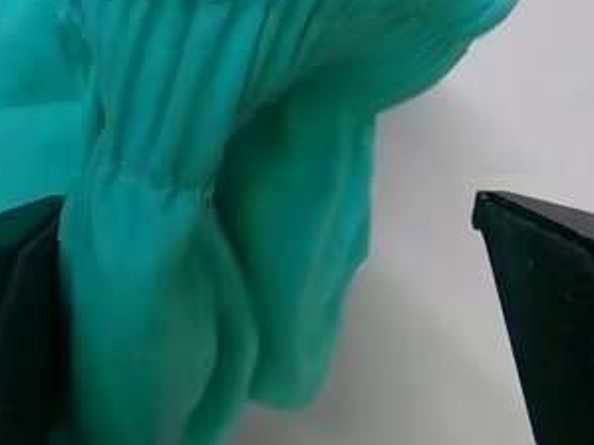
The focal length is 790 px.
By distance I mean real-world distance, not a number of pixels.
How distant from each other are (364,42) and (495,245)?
0.116 ft

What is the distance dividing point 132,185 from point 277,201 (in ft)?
0.103

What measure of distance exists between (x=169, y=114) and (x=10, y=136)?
0.049m

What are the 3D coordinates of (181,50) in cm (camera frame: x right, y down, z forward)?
(-1.0, -1.5, 6.5)

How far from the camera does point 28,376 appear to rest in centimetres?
7.1

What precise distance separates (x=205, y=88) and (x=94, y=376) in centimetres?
3.2

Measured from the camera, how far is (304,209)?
0.101 meters

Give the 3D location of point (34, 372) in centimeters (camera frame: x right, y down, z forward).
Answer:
(-2.5, 1.4, 7.3)

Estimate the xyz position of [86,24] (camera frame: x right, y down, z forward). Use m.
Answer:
(-0.020, -0.018, 0.070)

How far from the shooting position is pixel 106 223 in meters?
0.072

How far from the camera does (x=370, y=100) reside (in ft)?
0.324

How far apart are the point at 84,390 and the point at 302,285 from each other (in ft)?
0.115

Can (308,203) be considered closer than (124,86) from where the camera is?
No

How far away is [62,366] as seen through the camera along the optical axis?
0.079m

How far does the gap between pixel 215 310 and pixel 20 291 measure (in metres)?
0.026

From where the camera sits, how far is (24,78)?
0.357 feet

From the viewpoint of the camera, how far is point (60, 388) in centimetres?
8.0

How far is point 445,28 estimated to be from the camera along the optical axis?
0.091 m

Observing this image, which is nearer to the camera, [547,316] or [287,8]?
[287,8]

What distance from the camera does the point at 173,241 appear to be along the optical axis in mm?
71
